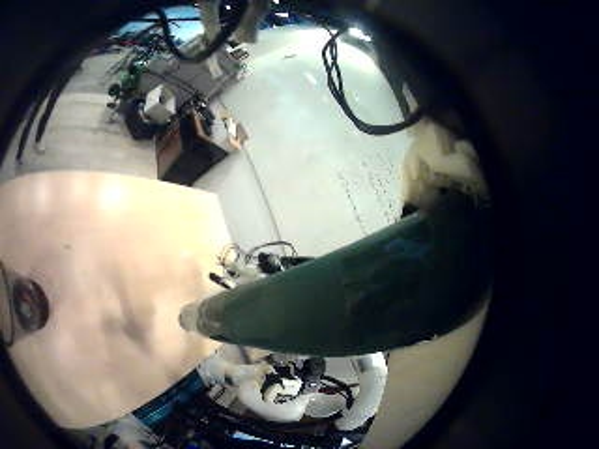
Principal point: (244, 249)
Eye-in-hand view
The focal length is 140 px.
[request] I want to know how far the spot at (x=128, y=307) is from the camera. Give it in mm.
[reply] Around 307 millimetres.
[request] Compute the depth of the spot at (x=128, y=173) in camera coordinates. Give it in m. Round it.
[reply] Around 1.00 metres.
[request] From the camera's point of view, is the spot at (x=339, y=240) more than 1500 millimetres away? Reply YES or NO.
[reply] NO.
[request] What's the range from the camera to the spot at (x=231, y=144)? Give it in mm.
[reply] Around 1123 millimetres.
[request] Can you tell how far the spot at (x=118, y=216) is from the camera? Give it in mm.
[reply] Around 347 millimetres.
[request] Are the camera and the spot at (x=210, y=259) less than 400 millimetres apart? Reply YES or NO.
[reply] NO.
